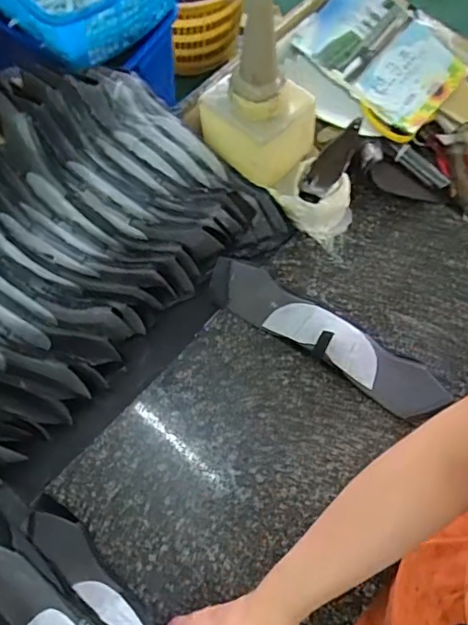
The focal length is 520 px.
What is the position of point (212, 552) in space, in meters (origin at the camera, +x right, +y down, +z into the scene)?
(-0.024, 0.264, 0.550)

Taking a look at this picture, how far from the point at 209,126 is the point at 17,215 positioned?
261 millimetres

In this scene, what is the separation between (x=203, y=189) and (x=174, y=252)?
0.277ft

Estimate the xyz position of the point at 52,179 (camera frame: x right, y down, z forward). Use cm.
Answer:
(-19.2, -13.9, 56.4)

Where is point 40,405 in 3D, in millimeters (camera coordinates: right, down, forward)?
(-216, 105, 574)

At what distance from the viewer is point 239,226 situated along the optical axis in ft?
2.267

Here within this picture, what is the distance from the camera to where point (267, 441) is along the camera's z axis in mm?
597

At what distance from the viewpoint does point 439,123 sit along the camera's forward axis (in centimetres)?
73.0

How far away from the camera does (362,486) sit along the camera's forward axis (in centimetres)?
38.4

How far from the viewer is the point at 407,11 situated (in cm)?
71.5

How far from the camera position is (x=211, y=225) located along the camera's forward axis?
657 millimetres

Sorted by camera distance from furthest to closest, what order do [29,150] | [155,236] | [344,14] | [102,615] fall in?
[344,14] → [155,236] → [29,150] → [102,615]

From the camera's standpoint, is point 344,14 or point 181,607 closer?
point 181,607

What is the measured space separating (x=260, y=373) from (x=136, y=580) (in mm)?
268

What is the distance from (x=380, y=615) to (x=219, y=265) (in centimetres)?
44.7

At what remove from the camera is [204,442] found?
596 mm

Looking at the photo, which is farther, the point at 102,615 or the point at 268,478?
the point at 268,478

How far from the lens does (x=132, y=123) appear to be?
63.3cm

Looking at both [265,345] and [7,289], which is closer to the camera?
[7,289]

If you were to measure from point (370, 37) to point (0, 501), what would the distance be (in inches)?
28.90

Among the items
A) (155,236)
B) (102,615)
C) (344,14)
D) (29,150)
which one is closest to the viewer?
(102,615)

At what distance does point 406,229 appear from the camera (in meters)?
0.698

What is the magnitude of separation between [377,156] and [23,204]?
0.445 m
